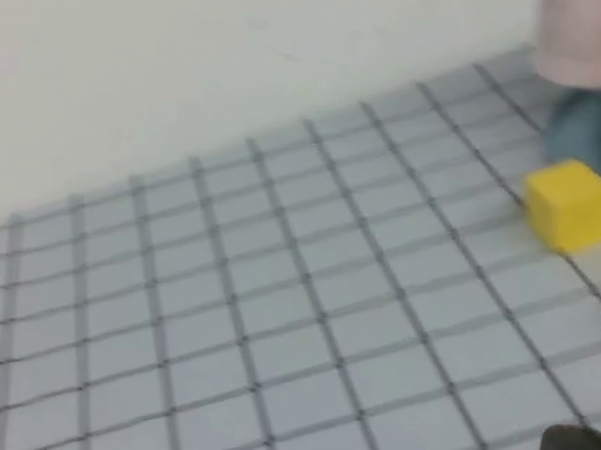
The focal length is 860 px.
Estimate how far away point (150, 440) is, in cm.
45.9
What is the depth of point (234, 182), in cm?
65.3
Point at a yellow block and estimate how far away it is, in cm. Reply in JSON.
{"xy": [568, 198], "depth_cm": 49.4}
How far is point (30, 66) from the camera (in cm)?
63.2
